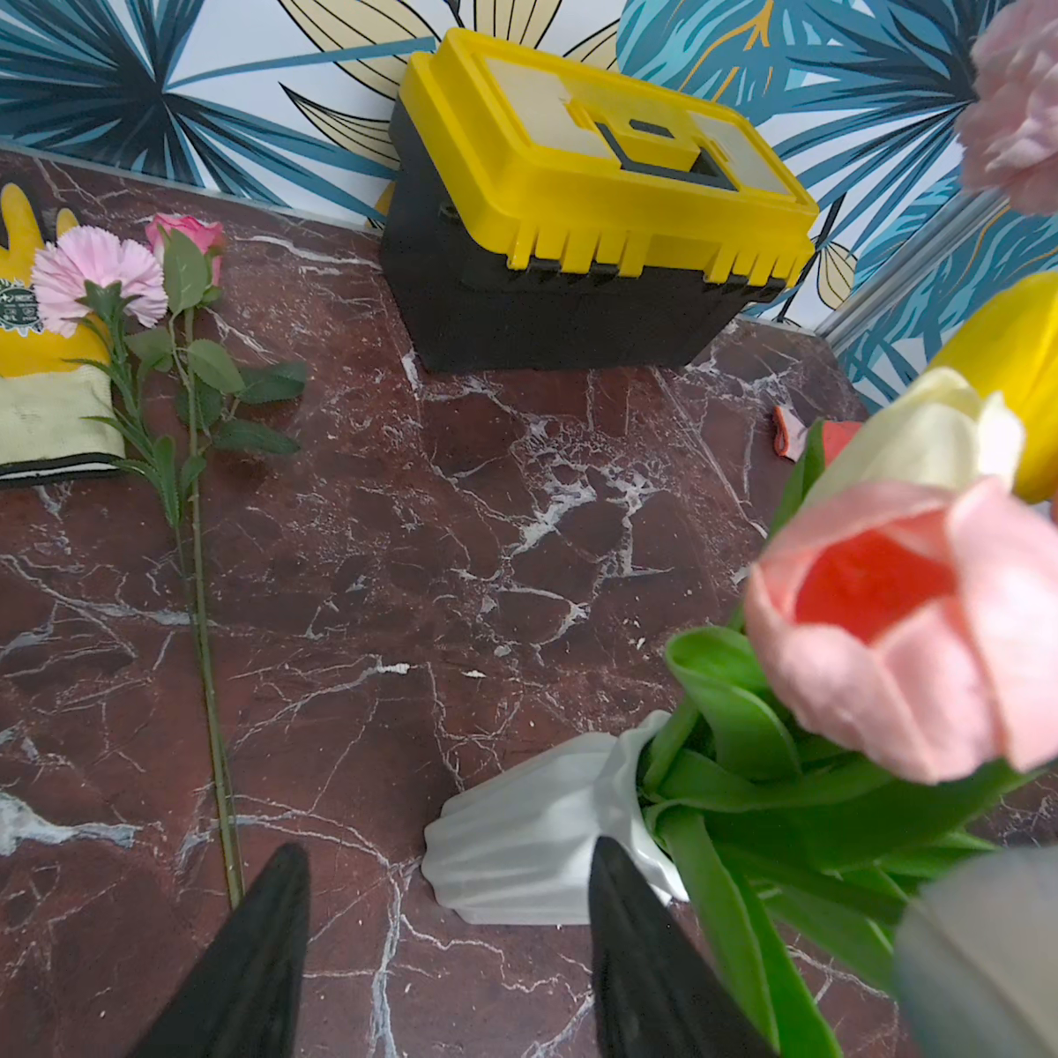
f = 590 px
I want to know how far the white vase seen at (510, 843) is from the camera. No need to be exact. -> 25 cm
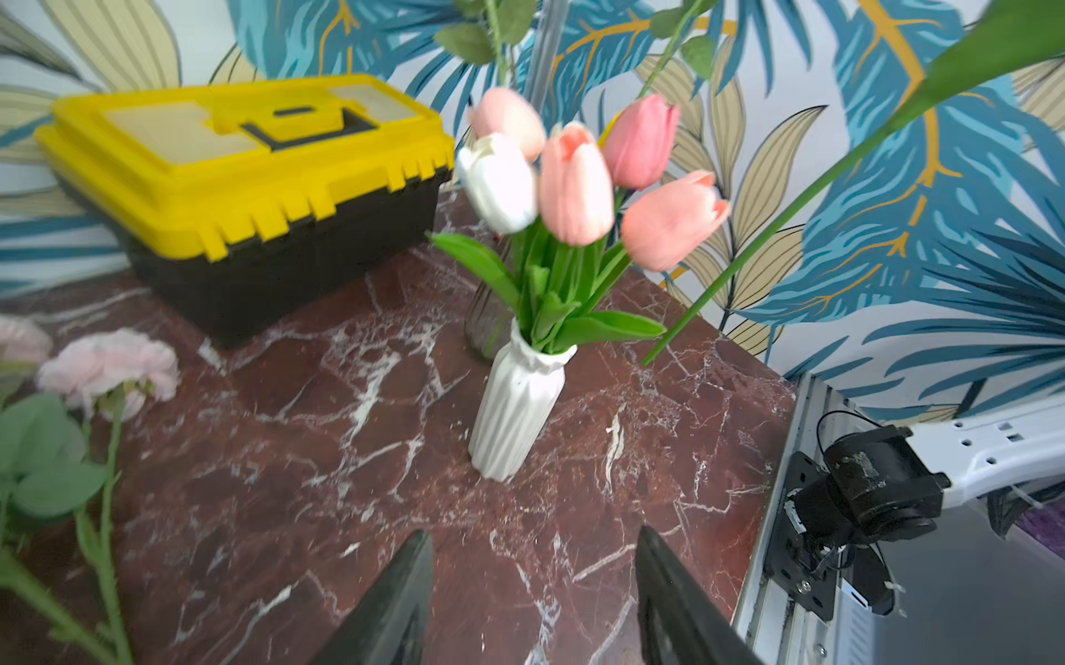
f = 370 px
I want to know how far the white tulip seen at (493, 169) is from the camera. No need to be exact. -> 16 cm
